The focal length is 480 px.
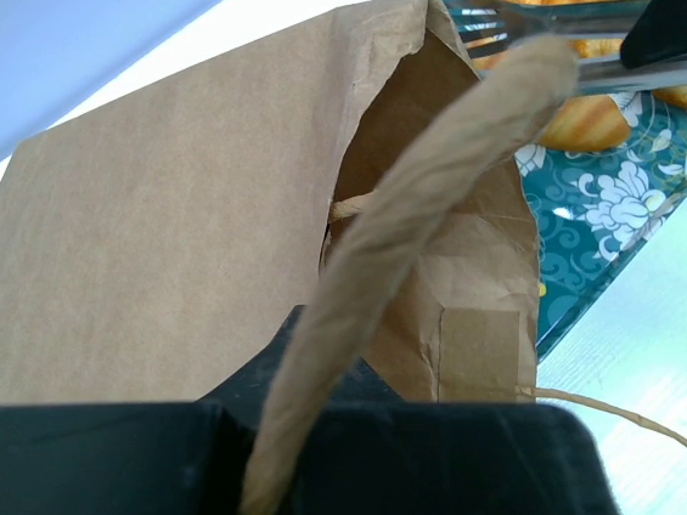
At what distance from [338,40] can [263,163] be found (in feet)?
0.17

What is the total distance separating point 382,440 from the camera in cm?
3.3

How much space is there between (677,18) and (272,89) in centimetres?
17.3

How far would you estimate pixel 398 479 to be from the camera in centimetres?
3.1

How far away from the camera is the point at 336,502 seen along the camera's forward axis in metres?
0.03

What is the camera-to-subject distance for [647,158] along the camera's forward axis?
14.41 inches

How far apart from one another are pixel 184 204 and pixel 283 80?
6.4 centimetres

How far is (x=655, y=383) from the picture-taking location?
0.31m

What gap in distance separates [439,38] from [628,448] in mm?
285

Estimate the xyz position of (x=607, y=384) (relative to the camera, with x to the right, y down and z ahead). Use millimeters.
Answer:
(176, 85, 316)

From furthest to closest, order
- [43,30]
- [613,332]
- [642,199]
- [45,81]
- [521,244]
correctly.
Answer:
1. [45,81]
2. [43,30]
3. [642,199]
4. [613,332]
5. [521,244]

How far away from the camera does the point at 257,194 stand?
6.91 inches

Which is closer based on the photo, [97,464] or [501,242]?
[97,464]

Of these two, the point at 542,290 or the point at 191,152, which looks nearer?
the point at 191,152

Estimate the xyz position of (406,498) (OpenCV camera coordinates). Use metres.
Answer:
(0.004, 0.016, 0.031)

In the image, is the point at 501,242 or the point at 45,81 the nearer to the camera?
the point at 501,242

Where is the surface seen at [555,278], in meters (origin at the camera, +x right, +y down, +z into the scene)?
(0.152, 0.015, 0.343)

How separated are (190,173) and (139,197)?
0.03 meters

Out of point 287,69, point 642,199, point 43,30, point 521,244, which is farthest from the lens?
point 43,30

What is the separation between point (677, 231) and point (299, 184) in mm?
316

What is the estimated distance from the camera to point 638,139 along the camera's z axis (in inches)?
14.66

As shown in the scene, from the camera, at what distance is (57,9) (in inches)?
15.68

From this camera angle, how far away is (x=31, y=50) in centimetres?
40.7
